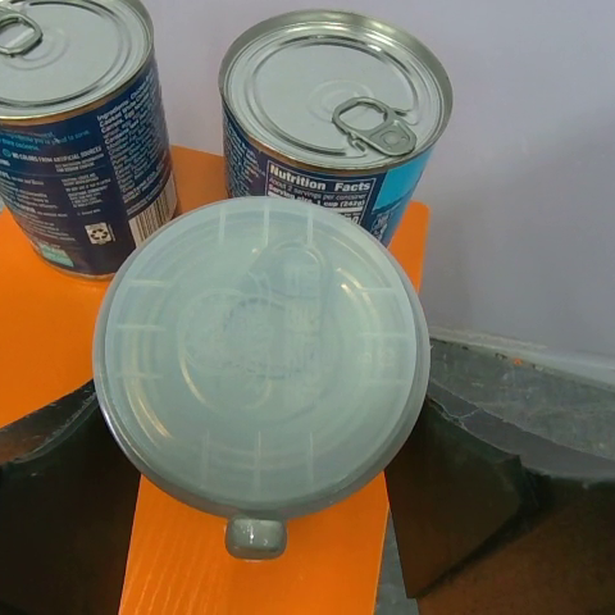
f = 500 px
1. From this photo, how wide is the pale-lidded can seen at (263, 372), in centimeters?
Looks like 6.5 cm.
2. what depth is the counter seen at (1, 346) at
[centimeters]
Maybe 24.4 cm.
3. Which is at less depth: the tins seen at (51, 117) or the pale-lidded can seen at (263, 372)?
The closer one is the pale-lidded can.
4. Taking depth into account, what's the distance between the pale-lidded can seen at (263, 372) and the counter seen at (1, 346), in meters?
Roughly 0.198 m.
